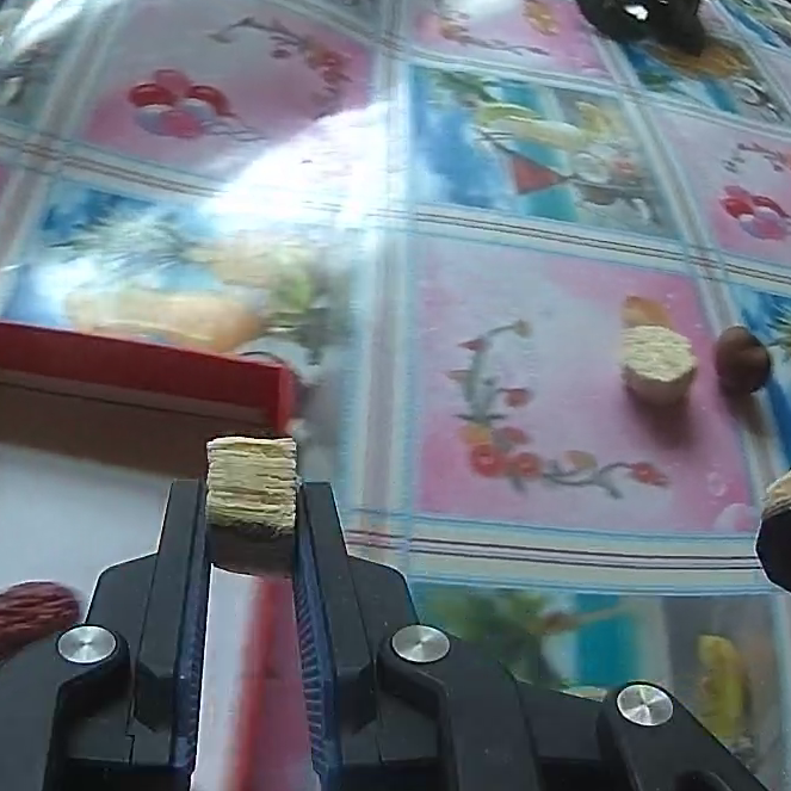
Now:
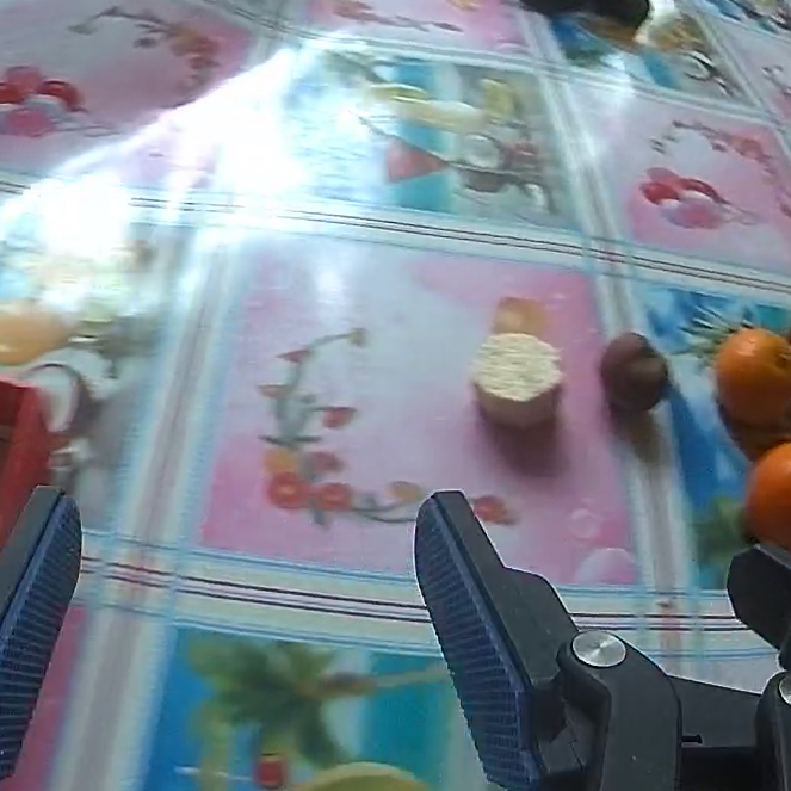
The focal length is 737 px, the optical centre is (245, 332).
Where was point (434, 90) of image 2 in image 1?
[539, 110]
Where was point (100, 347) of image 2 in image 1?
[299, 337]
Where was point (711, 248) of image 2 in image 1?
[782, 257]
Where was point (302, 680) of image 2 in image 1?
[524, 621]
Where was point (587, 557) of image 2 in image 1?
[721, 511]
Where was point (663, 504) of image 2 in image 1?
[771, 468]
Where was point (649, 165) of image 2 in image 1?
[725, 182]
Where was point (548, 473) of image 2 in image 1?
[685, 443]
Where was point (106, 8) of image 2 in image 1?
[240, 19]
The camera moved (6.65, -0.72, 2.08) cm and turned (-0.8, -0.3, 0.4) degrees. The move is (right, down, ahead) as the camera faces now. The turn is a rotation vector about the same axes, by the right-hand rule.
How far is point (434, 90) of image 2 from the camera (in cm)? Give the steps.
Match in image 1: (539, 110)
Lens distortion: too large to triangulate
Estimated depth ≈ 33.2 cm
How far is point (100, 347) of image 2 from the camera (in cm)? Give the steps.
Match in image 1: (299, 337)
Lens distortion: small
Without the rotation = (299, 337) rotated by (0.8, 0.3, -0.4) degrees = (303, 326)
Parallax in x = 303 - 100 = 203 px
Pixels from centre = 303 - 245 = 58 px
Depth = (focal length * move right - pixels from centre * move ahead) / parallax = (737 * 6.65 - 58 * 2.08) / 203 = (4901.05 - 120.64) / 203 = 4780.41 / 203 = 23.5 cm
